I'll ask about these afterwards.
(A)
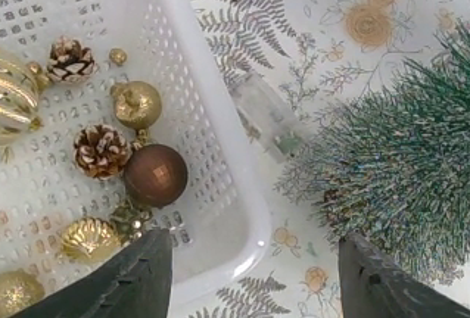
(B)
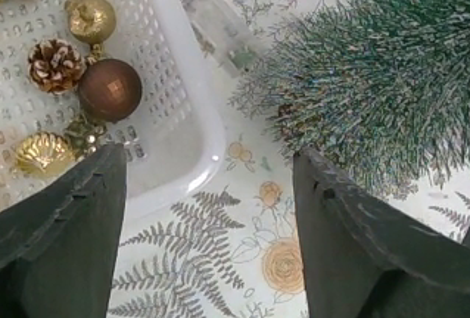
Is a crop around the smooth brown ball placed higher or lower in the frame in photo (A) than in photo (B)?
Lower
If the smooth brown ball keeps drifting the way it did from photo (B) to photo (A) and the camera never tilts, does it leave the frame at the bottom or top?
Bottom
